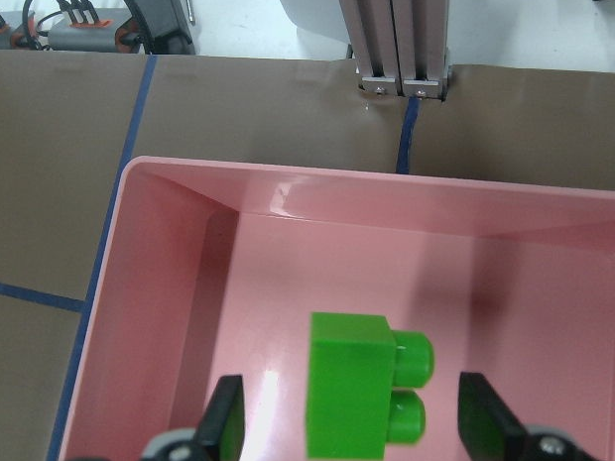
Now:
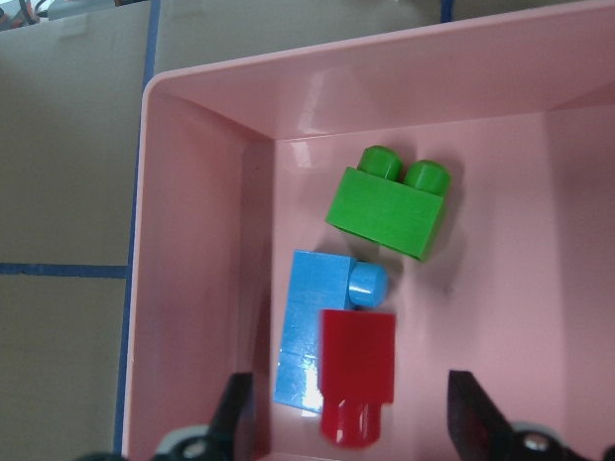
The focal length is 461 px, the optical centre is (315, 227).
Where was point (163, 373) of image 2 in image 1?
[100, 425]
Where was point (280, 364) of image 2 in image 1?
hidden
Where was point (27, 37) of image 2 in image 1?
[25, 60]
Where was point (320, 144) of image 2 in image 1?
[281, 224]
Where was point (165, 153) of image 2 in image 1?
[134, 224]
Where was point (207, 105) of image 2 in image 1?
[181, 183]
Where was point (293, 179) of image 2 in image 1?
[251, 251]
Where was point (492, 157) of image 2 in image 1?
[426, 267]
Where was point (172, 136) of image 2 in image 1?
[144, 208]
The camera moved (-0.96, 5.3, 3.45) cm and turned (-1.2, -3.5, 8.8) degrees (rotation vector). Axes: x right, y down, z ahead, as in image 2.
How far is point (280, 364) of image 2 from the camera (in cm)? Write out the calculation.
Same point in image 1: hidden, so can't triangulate
Depth ≈ 28.7 cm
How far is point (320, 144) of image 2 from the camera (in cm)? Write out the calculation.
Same point in image 1: (281, 224)
Lens distortion: small
With the camera's turn undone = (281, 224) rotated by (1.2, 3.5, -8.8) degrees = (308, 217)
Parallax in y = 217 - 144 = 73 px
Pixels from centre = 217 - 227 = -10 px
Depth = (focal length * move down - pixels from centre * move ahead) / parallax = (461 * 5.3 - (-10) * 3.45) / 73 = (2443.3 - (-34.5)) / 73 = 2477.8 / 73 = 33.9 cm
